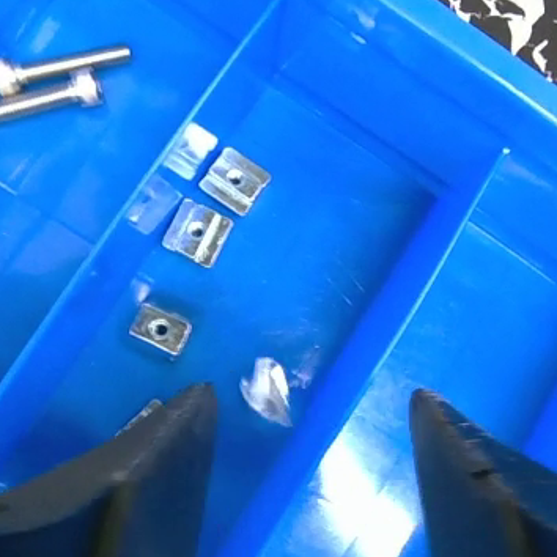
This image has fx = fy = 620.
Input: gripper needs to avoid the bright blue rectangular plastic tray near (455, 235) — move left or right?
[1] left [2] right
Output: [1] left
Input: Is 10 cm forward too far, in the sense that the gripper's fingertips would go past the bright blue rectangular plastic tray near (455, 235)?
[1] No [2] Yes
Output: [2] Yes
